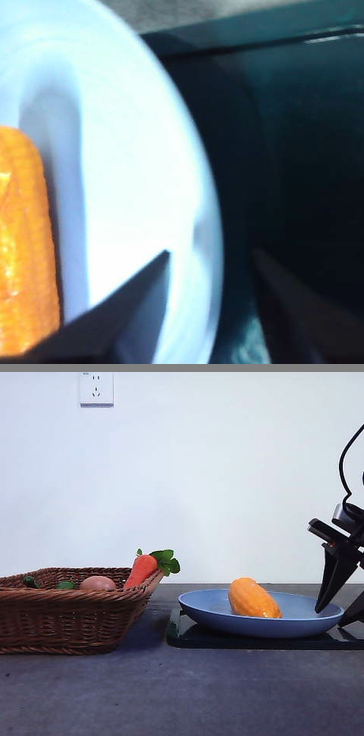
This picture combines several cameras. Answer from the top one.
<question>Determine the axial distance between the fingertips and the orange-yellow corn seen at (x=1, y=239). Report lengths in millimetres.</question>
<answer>21 millimetres</answer>
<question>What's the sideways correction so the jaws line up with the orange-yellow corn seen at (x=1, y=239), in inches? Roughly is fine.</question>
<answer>left 3 inches</answer>
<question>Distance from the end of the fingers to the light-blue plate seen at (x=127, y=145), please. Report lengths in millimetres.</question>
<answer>62 millimetres</answer>
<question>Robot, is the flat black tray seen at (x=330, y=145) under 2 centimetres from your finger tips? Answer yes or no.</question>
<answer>no</answer>
